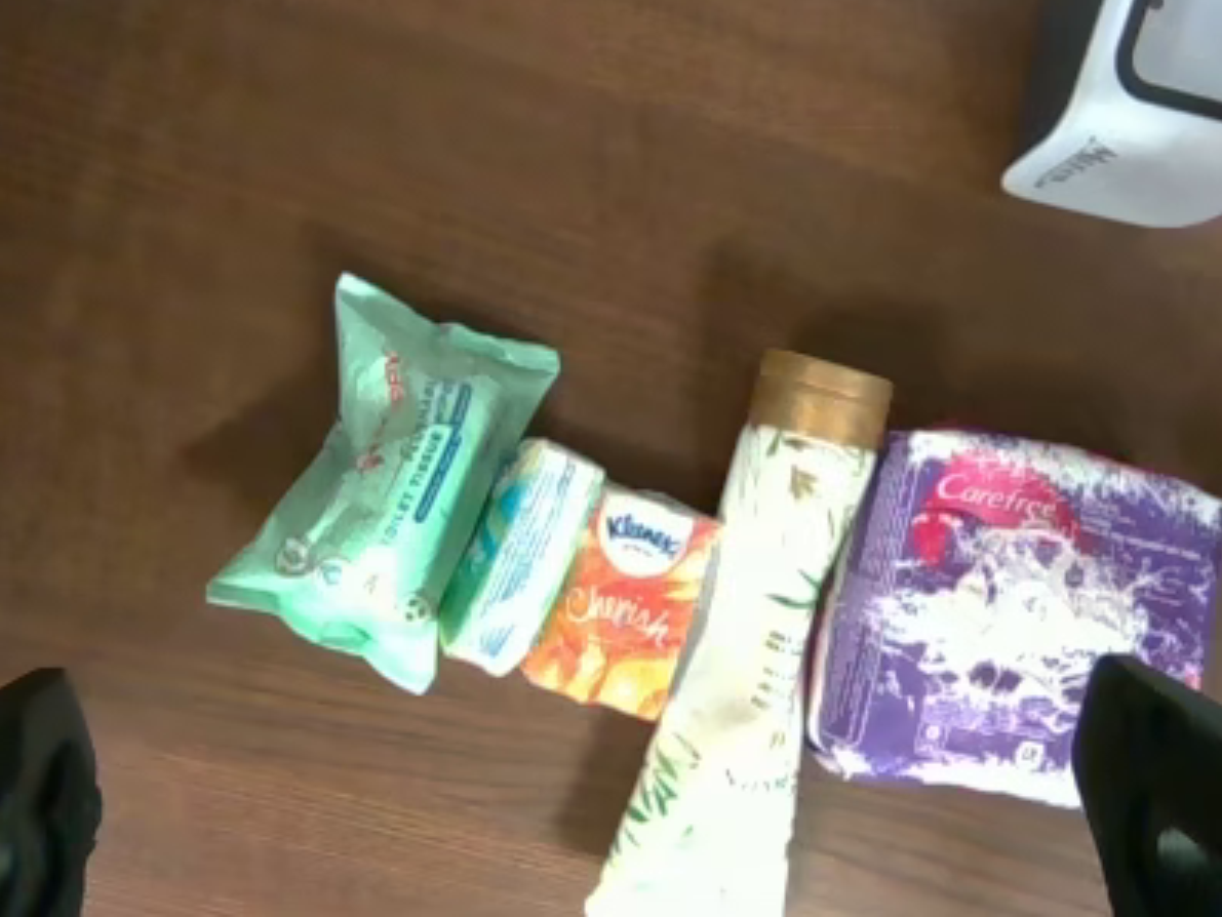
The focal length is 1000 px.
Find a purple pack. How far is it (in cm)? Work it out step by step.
Pixel: (1035, 552)
Edges: (832, 594), (1203, 647)
Size in the image = √((1203 − 832)² + (647 − 594)²) = 375 px
True size ≈ 13.1 cm
Distance = focal length × true size ÷ size in the image = 1000 × 13.1 ÷ 375 = 34.9 cm
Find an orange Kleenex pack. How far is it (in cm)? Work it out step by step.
Pixel: (604, 656)
Edges: (587, 701), (667, 501)
Size in the image = √((667 − 587)² + (701 − 501)²) = 215 px
True size ≈ 7.4 cm
Distance = focal length × true size ÷ size in the image = 1000 × 7.4 ÷ 215 = 34.4 cm
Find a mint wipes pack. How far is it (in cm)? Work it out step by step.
Pixel: (346, 564)
Edges: (317, 640), (453, 323)
Size in the image = √((453 − 317)² + (640 − 323)²) = 345 px
True size ≈ 11.7 cm
Distance = focal length × true size ÷ size in the image = 1000 × 11.7 ÷ 345 = 33.9 cm
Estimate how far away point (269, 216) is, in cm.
36.7
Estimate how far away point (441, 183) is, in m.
0.377
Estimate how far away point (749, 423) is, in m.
0.360
